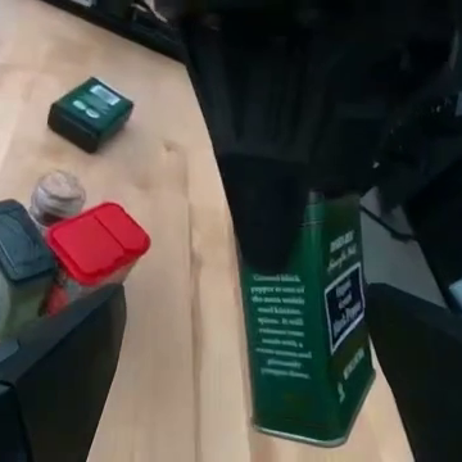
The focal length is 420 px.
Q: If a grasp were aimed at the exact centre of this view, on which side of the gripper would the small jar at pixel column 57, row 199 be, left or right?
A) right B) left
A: B) left
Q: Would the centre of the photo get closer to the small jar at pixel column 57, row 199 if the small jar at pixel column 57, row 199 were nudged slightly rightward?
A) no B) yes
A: B) yes
